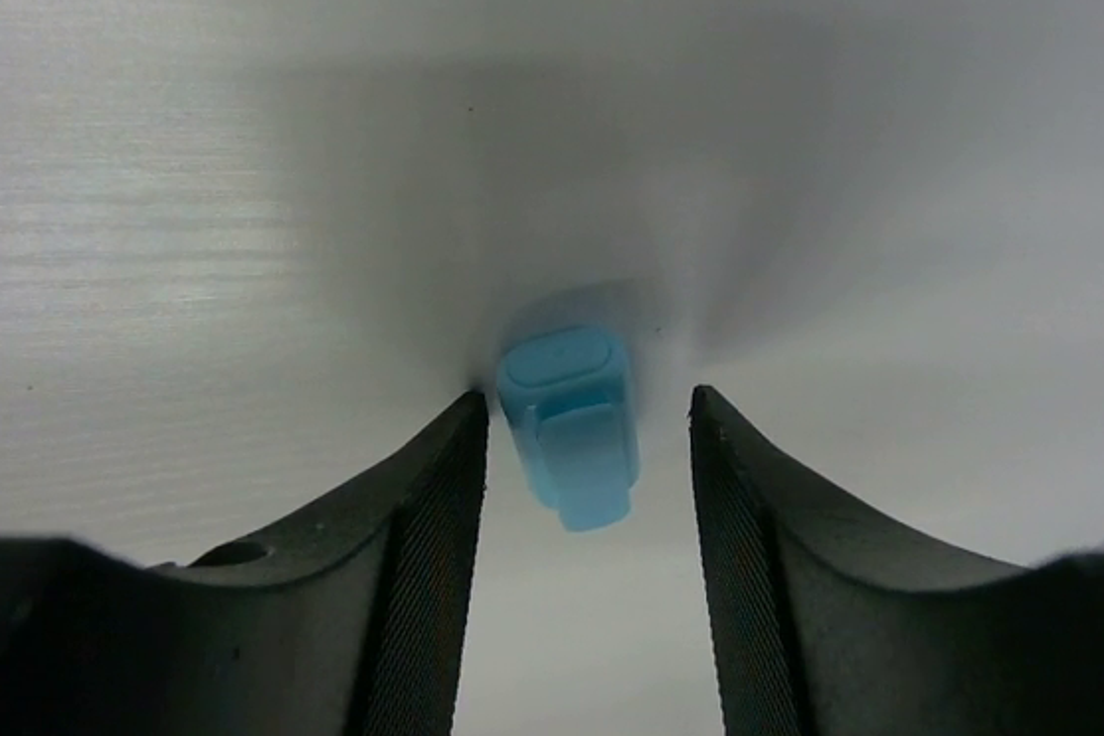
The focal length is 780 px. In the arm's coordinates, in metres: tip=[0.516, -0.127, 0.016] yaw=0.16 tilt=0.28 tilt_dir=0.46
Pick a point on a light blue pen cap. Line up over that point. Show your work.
Light blue pen cap: at (564, 384)
Going straight down, the gripper lands at: (582, 401)
Error right in the image ≈ -0.005 m
Error up in the image ≈ 0.015 m
Image right, in the arm's axes = (cos(yaw), sin(yaw)) = (cos(0.16), sin(0.16)) = (0.987, 0.159)
Image up, in the arm's axes = (-sin(yaw), cos(yaw)) = (-0.159, 0.987)
Move = error right × image right + error up × image up = -0.005 × (0.987, 0.159) + 0.015 × (-0.159, 0.987) = (-0.007, 0.014) m
Target = tip + move = (0.516, -0.127) + (-0.007, 0.014) = (0.509, -0.113) m
Length of the move = √((-0.007)² + 0.014²) = 0.016 m
Lined up already (within 0.02 m)? 0.016 < 0.02, so yes
